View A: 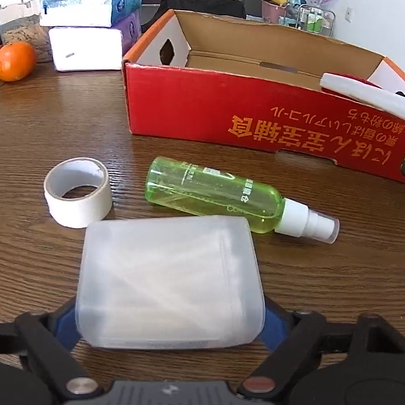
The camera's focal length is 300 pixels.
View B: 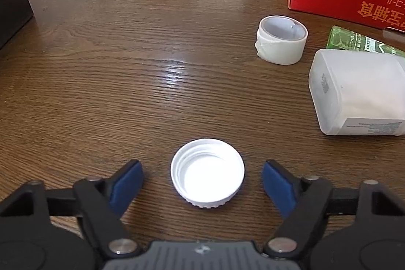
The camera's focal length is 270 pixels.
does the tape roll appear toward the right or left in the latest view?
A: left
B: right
B

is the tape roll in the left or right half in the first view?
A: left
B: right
A

